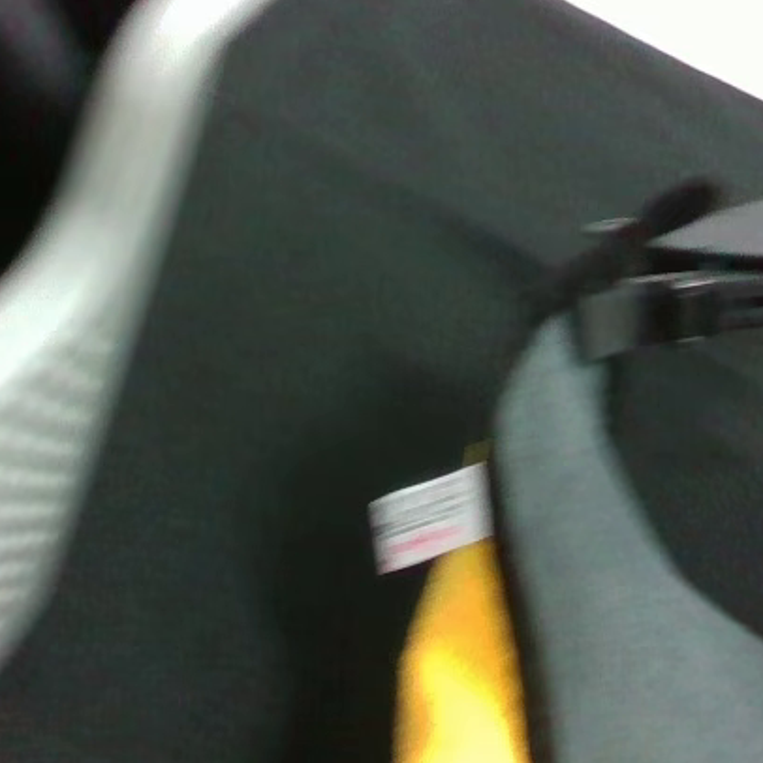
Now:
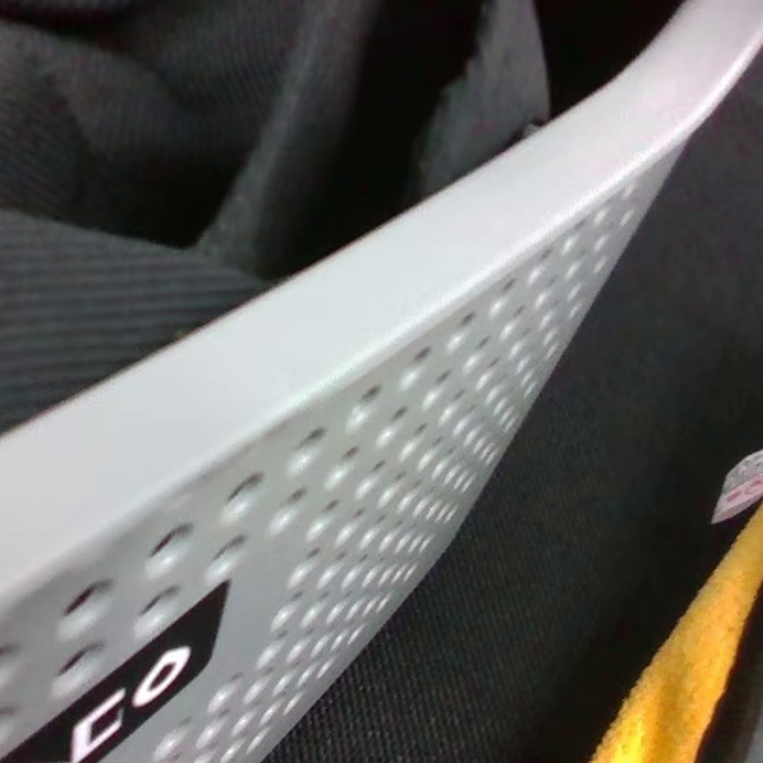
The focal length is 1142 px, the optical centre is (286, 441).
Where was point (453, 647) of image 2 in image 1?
[39, 693]
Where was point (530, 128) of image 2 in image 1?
out of view
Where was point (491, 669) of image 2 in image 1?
[75, 707]
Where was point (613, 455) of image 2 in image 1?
[185, 488]
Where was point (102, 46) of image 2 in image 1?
out of view
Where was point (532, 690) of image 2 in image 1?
[113, 719]
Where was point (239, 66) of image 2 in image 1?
out of view
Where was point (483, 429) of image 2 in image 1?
out of view
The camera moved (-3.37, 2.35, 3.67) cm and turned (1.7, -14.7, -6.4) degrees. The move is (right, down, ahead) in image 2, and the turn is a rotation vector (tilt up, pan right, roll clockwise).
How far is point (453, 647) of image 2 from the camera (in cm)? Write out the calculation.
In image 1: (39, 693)
Lens distortion: small
Without the rotation = (39, 693) rotated by (-1.7, 14.7, 6.4) degrees = (307, 710)
Disparity in x = 307 - 453 = -146 px
Pixels from centre = 307 - 286 = 21 px
Depth = (focal length * move right - pixels from centre * move ahead) / disparity = (1142 * (-3.37) - 21 * 3.67) / (-146) = (-3848.54 - 77.07) / (-146) = -3925.61 / (-146) = 26.9 cm
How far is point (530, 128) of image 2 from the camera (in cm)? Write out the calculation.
In image 1: out of view, so can't triangulate
Depth ~ 12.7 cm
